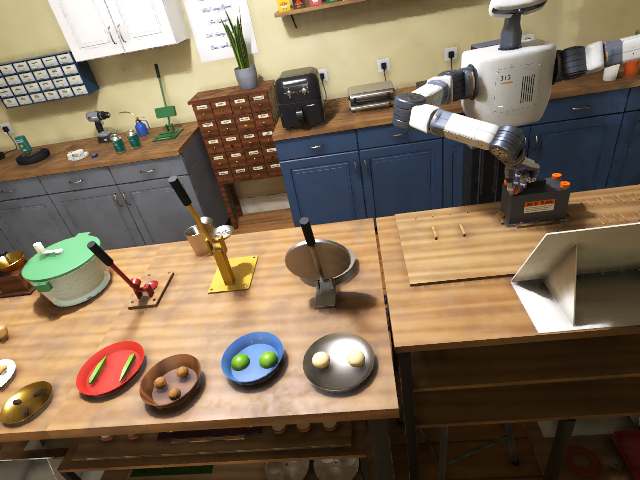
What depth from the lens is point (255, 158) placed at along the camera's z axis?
299.4cm

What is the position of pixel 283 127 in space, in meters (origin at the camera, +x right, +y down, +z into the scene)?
(-0.228, -0.702, 2.550)

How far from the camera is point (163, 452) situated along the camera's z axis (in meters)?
1.24

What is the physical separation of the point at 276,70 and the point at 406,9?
959 millimetres

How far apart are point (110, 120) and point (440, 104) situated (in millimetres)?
2738

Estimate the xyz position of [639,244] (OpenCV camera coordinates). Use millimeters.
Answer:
(746, 10, 954)

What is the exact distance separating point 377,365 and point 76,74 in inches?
122.93

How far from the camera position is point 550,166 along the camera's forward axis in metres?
2.60

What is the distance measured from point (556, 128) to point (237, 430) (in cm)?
241.9

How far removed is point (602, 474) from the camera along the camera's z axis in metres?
1.41

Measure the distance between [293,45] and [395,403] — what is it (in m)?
2.60

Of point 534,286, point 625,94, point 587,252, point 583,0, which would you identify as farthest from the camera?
point 583,0

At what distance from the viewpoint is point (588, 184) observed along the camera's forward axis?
2.66 meters

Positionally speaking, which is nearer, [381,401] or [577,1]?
[381,401]

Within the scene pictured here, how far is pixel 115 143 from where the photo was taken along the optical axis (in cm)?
269.6

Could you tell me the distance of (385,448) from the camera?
3.393 feet

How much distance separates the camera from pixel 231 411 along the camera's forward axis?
3.119ft

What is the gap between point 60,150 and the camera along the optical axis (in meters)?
3.08

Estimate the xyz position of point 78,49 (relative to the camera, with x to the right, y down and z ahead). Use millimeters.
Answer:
(-1555, -1226, 2631)

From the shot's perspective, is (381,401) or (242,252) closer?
(381,401)

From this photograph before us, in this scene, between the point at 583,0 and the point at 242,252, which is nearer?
the point at 242,252

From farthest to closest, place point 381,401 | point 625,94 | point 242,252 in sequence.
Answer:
1. point 625,94
2. point 242,252
3. point 381,401

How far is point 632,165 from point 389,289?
7.592 feet
